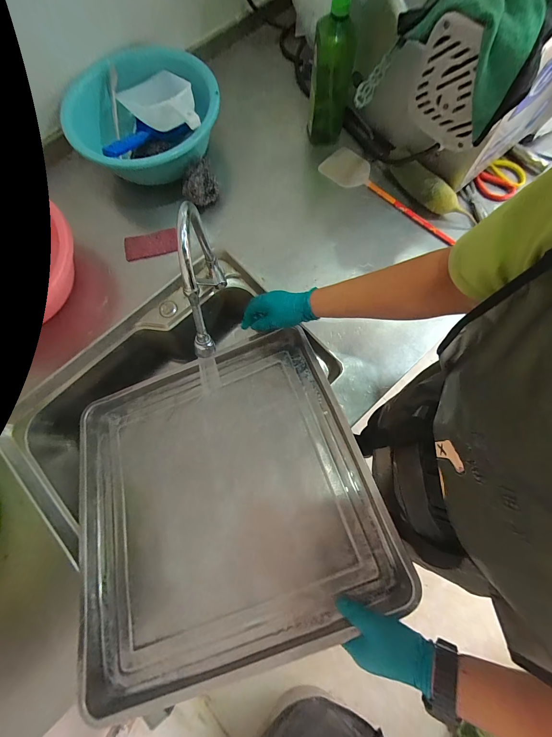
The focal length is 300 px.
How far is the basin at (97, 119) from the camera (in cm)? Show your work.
Edge pixels: (59, 115), (218, 115)
True size ≈ 36.6 cm
Size in pixels = 218 - 59 = 159 px
Distance = focal length * true size / size in pixels = 300 * 36.6 / 159 = 69.1 cm
